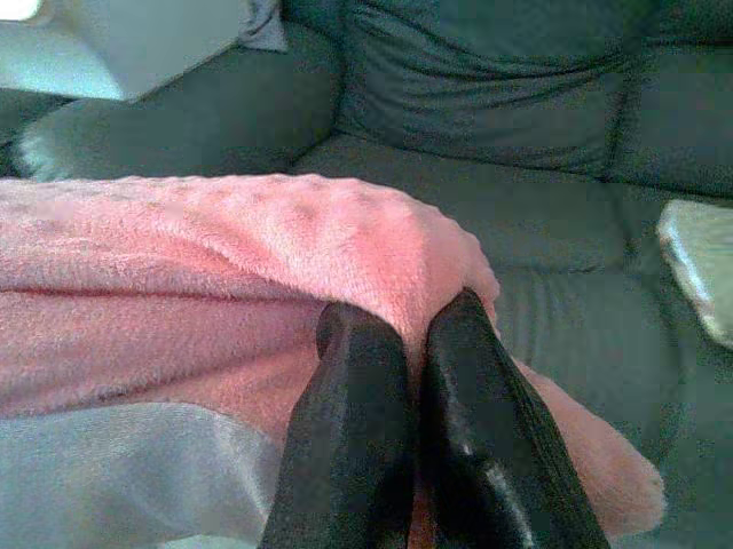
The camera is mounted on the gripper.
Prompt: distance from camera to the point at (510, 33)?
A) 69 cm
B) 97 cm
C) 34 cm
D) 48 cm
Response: A)

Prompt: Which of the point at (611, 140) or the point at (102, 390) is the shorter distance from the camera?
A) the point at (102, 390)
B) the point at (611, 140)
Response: A)

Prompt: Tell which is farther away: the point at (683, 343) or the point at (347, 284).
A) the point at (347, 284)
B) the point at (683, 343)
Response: B)

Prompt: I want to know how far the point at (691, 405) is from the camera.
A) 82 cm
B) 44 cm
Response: B)

